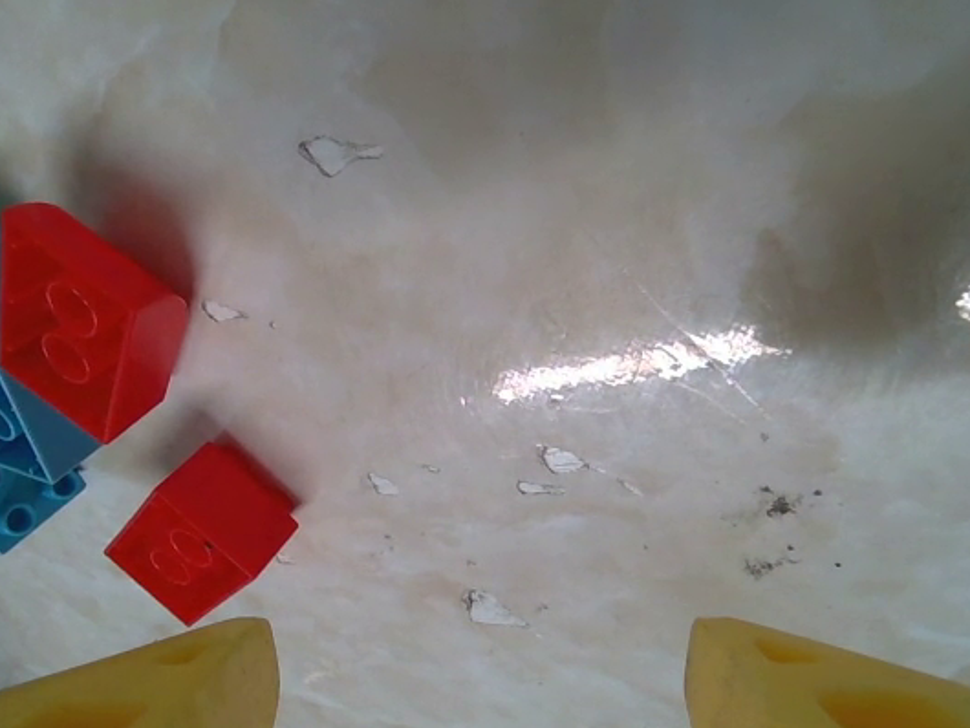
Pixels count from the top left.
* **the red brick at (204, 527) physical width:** 3.2 cm
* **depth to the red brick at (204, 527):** 16.9 cm
